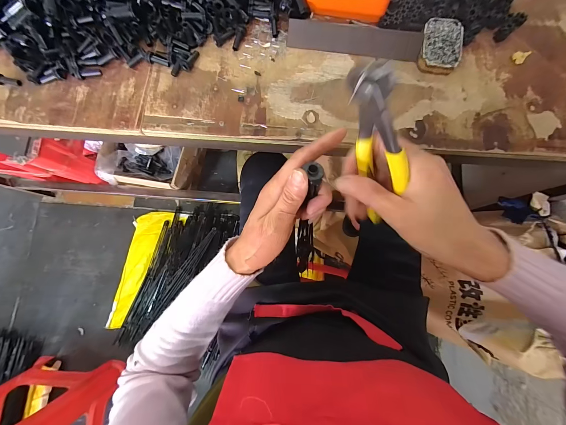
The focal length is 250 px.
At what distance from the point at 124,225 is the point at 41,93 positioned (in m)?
0.79

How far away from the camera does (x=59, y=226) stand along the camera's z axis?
43.84 inches

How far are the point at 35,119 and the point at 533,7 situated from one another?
0.86 m

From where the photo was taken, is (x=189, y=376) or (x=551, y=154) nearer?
(x=189, y=376)

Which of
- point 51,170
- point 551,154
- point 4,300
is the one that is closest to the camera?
point 551,154

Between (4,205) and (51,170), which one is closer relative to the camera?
(51,170)

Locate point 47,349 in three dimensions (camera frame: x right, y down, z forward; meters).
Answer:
(-0.959, 0.558, 1.012)

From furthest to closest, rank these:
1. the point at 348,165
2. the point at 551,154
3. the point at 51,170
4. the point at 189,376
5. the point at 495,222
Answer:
1. the point at 51,170
2. the point at 495,222
3. the point at 551,154
4. the point at 189,376
5. the point at 348,165

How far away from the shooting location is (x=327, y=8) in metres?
0.42

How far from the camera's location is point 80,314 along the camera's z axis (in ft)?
3.45

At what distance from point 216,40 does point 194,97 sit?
0.11 meters

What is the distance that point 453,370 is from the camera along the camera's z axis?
3.005 feet

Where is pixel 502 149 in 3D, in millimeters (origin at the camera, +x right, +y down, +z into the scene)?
(337, -97, 381)

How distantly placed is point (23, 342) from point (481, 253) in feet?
4.99

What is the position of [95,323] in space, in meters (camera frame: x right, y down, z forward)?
(-0.791, 0.469, 1.048)

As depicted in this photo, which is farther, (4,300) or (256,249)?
(4,300)

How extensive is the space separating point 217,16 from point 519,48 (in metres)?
0.50

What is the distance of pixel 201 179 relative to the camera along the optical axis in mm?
1142

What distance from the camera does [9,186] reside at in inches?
37.54

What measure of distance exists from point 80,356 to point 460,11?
1593mm

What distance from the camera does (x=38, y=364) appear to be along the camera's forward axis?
38.40 inches

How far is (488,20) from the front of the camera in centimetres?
40.4

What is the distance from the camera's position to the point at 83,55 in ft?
1.38
